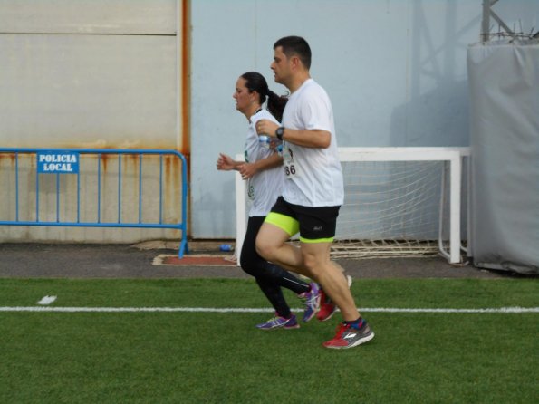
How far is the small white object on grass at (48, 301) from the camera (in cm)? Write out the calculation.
Edges: (36, 303), (56, 296)
Actual size ≈ 18.3 cm
Size in the image = √((56 - 36)² + (303 - 296)²) = 21 px
Focal length ≈ 1840 px
Depth = focal length · actual size / size in the image = 1840 · 18.3 / 21 = 1603.4 cm
